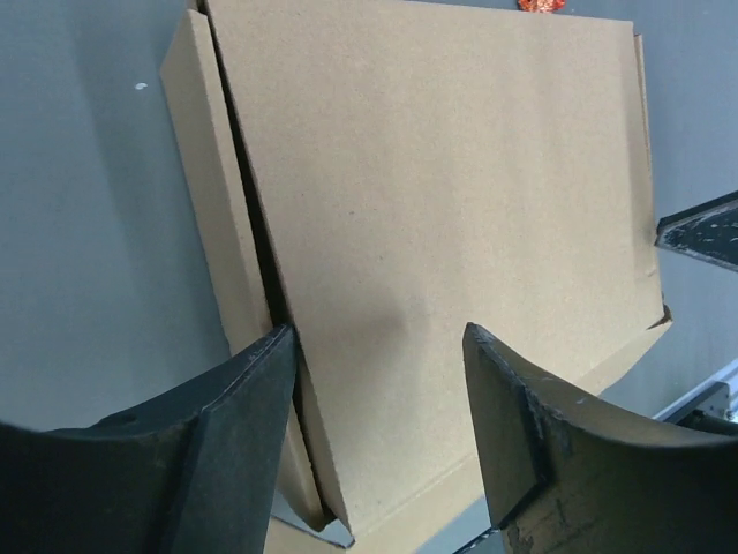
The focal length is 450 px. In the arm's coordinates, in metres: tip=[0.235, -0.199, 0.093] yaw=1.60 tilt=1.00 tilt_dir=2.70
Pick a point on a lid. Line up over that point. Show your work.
Lid: at (438, 208)
Spot straight below the gripper: (360, 332)
Error right in the image ≈ 0.036 m
Error up in the image ≈ 0.046 m
Image right, in the arm's axes = (cos(yaw), sin(yaw)) = (cos(1.60), sin(1.60)) = (-0.029, 1.000)
Image up, in the arm's axes = (-sin(yaw), cos(yaw)) = (-1.000, -0.029)
Move = error right × image right + error up × image up = 0.036 × (-0.029, 1.000) + 0.046 × (-1.000, -0.029) = (-0.047, 0.035) m
New position = tip + move = (0.235, -0.199) + (-0.047, 0.035) = (0.188, -0.164) m
Length of the move = √((-0.047)² + 0.035²) = 0.059 m
Lined up before moving (within 0.02 m)? 0.059 ≥ 0.02, so no
